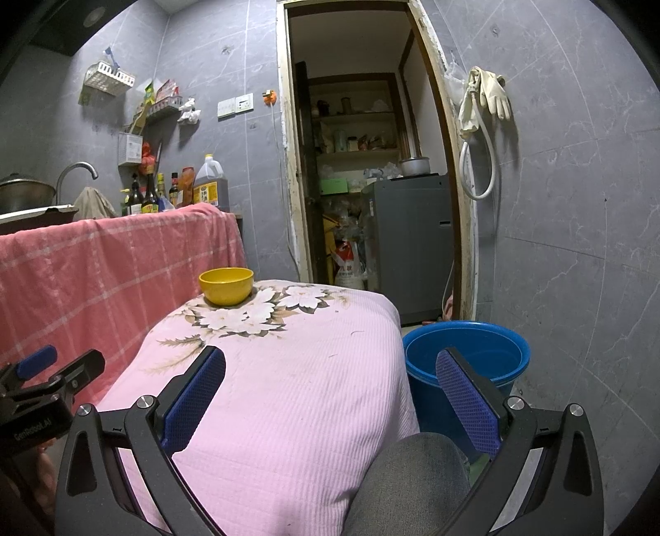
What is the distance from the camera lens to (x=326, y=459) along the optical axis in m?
0.181

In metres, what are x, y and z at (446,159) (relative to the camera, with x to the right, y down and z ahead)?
(0.538, -0.521, 0.971)

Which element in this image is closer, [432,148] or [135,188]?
[135,188]

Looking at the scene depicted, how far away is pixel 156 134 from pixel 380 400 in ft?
4.544

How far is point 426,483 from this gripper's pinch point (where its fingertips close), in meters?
0.152

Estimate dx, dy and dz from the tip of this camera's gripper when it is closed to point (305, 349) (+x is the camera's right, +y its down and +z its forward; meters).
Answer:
(-0.033, 0.072, 0.229)

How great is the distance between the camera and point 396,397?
29.7 centimetres

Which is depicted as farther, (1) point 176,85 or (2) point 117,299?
(1) point 176,85

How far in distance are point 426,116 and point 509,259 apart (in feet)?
4.131

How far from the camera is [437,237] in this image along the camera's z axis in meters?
1.289

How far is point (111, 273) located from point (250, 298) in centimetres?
33.1

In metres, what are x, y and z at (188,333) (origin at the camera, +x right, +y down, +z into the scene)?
(-0.248, 0.105, 0.399)

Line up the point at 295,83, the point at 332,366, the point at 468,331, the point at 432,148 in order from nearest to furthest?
the point at 332,366, the point at 468,331, the point at 295,83, the point at 432,148

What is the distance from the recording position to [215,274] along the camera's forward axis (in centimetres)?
61.9

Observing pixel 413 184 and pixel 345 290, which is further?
pixel 413 184

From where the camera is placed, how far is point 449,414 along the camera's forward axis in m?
0.330

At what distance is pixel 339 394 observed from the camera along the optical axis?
264 millimetres

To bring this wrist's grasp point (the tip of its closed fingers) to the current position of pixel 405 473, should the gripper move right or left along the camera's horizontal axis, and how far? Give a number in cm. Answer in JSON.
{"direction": "right", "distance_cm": 6.4}

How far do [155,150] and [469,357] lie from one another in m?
1.472

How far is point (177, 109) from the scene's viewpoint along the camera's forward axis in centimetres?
83.2

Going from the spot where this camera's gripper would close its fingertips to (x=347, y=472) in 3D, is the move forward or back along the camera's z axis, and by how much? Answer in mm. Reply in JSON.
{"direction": "forward", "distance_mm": 46}

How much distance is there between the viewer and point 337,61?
1659 millimetres

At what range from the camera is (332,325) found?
1.424 ft

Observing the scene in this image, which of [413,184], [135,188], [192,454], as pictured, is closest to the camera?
[192,454]

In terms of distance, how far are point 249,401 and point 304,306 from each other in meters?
0.287

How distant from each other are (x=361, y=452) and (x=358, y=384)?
9.3cm

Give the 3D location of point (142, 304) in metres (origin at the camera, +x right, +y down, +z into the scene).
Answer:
(-0.373, 0.060, 0.410)
